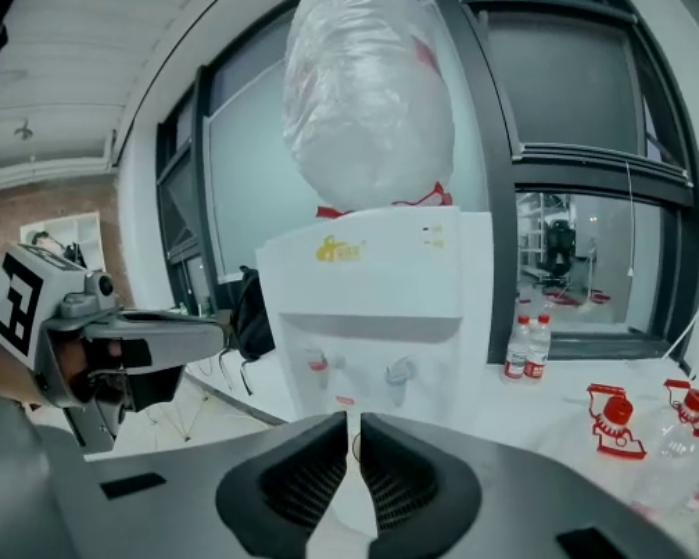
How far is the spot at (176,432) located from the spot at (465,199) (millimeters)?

about 2017 millimeters

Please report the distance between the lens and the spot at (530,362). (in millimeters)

about 496 millimeters

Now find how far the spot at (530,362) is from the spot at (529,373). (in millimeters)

about 41 millimeters

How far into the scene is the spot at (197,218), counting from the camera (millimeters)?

about 1332 millimeters

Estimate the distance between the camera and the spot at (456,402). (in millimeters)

about 207 millimeters

